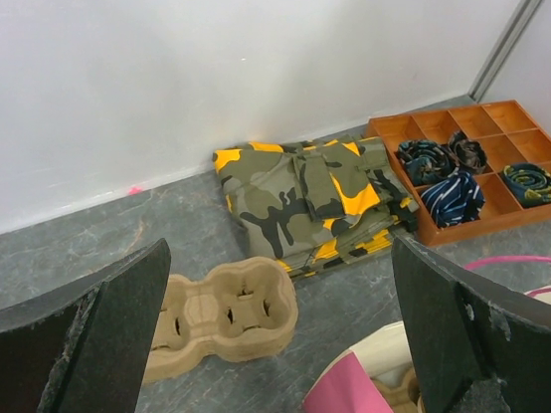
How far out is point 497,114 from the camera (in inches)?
31.42

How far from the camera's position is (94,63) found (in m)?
0.473

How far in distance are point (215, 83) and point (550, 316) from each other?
55.8cm

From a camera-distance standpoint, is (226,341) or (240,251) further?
(240,251)

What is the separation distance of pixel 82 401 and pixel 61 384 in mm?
11

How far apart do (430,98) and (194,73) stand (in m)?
0.552

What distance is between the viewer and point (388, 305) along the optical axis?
0.570 m

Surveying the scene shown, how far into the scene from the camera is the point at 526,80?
0.792 meters

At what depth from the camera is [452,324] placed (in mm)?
97

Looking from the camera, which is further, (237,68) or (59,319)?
(237,68)

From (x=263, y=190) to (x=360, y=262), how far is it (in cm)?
19.0

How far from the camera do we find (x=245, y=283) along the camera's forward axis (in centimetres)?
48.7

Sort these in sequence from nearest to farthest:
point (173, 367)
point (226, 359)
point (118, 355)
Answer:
point (118, 355) → point (173, 367) → point (226, 359)

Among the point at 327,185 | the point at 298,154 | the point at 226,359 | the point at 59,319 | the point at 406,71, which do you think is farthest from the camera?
the point at 406,71

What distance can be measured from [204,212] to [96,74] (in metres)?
0.256

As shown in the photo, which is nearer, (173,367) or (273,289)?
(173,367)

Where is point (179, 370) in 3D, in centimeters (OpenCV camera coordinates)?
(-10.7, 18.2, 43.7)

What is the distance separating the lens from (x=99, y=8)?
0.429 m

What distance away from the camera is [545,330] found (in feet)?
0.211

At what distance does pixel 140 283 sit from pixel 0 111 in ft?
1.546

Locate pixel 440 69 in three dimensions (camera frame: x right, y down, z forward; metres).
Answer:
(0.339, -0.283, 0.787)

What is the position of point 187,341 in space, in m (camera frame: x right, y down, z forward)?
(-0.097, 0.150, 0.436)

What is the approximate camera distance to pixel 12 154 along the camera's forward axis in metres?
0.517
